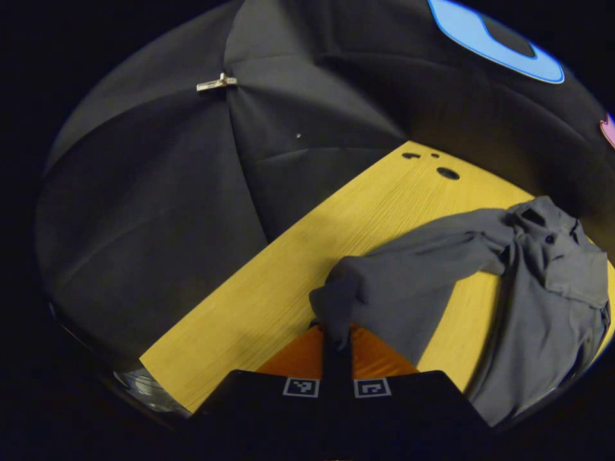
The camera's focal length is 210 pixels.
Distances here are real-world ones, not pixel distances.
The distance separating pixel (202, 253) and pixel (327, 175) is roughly 47 centimeters.
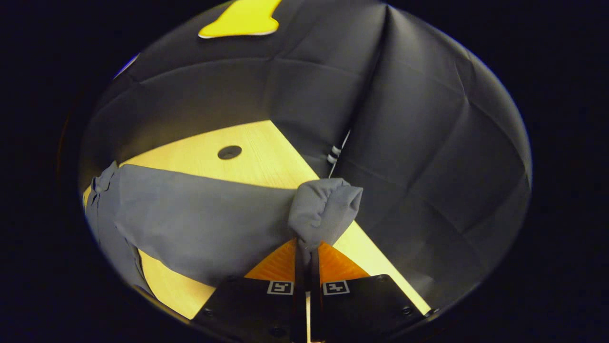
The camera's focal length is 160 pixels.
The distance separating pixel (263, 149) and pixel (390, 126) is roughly 37 centimeters.
